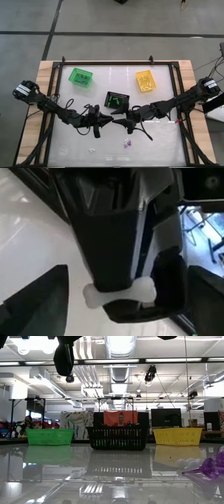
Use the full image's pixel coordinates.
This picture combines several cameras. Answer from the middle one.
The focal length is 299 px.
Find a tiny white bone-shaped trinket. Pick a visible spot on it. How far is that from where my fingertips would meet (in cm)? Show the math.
Where the fingertips would meet: pixel (136, 282), depth ≈ 10.9 cm
Tiny white bone-shaped trinket: pixel (125, 294), depth ≈ 10.3 cm
Ahead = object depth − fingertip depth = 10.3 − 10.9 = -0.6 cm
Right of the fingertips ≈ -0.4 cm
Down from the fingertips ≈ 0.3 cm
Total distance = √(ahead² + right² + down²) = √((-0.6)² + (-0.4)² + 0.3²) = 0.8 cm
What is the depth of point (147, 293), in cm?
10.4
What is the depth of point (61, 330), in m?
0.094
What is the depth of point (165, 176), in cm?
14.4
